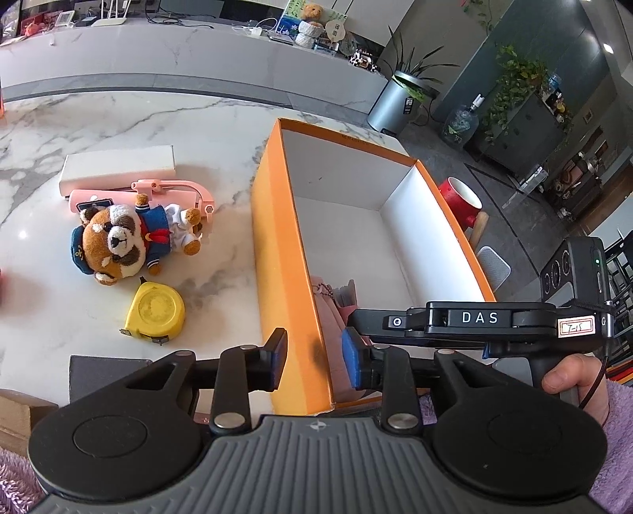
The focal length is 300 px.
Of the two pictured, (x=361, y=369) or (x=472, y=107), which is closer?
(x=361, y=369)

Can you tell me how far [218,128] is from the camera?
443mm

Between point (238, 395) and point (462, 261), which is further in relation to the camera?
point (462, 261)

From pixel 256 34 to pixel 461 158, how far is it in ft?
6.314

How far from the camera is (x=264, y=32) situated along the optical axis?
1.326m

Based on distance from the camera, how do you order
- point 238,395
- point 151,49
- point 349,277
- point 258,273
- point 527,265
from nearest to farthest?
point 238,395, point 258,273, point 349,277, point 151,49, point 527,265

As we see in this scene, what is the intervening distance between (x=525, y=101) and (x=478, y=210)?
256.6 cm

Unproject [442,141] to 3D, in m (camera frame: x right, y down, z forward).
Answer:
(1.112, -1.089, 2.298)

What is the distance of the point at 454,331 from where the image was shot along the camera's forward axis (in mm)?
149

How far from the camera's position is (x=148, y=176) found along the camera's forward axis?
0.300 metres

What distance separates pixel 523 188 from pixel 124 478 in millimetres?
3948

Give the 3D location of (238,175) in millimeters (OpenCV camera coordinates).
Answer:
(-110, -126, 395)

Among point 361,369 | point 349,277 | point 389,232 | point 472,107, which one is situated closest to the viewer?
point 361,369

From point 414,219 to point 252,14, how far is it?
1850 mm

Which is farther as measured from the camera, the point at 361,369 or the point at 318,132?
the point at 318,132

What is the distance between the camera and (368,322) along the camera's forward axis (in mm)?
216

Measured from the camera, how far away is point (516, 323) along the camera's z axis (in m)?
0.134

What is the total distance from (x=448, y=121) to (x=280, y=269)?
2679 mm

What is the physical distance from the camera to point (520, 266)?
163.8cm

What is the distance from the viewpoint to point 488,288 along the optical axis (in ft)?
0.923

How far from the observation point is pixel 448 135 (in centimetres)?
227.4

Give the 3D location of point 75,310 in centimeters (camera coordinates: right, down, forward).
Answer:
(-22.7, 4.4, 20.7)

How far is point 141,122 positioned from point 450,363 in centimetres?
51.7
